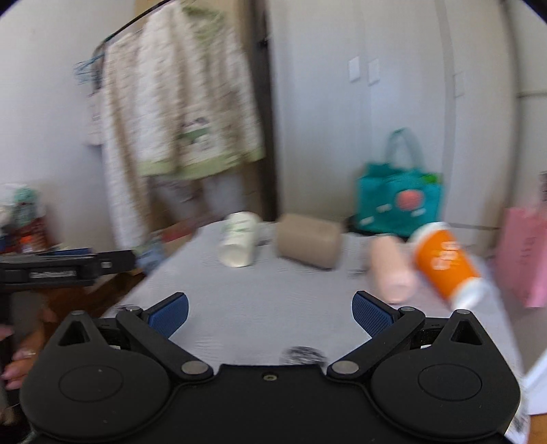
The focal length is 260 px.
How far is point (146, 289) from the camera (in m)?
0.39
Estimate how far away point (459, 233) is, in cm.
91.5
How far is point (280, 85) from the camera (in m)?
0.88
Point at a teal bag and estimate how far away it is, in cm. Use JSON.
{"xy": [384, 210], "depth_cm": 79.9}
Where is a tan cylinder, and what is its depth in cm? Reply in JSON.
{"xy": [310, 241], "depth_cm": 39.5}
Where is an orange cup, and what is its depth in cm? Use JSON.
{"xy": [437, 253], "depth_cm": 33.0}
